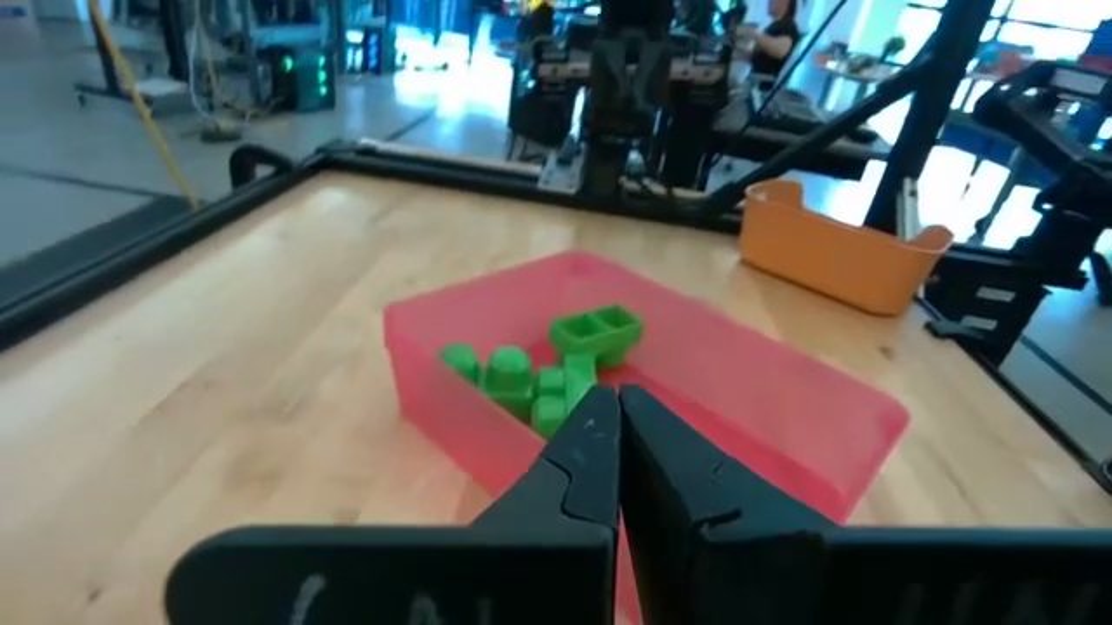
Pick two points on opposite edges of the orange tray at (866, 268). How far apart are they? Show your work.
Real size ≈ 18.3 cm
Edge pixels: (744, 220), (926, 276)
Size in pixels = √((926 - 744)² + (276 - 220)²) = 190 px
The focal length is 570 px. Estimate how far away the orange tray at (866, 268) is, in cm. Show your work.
Distance from the camera = focal length · real size / size in pixels = 570 · 18.3 / 190 = 54.9 cm
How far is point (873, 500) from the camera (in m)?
0.33
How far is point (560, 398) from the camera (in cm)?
33.8
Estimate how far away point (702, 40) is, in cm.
50.5
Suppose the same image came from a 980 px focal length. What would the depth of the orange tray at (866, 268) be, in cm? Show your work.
Distance from the camera = focal length · real size / size in pixels = 980 · 18.3 / 190 = 94.4 cm
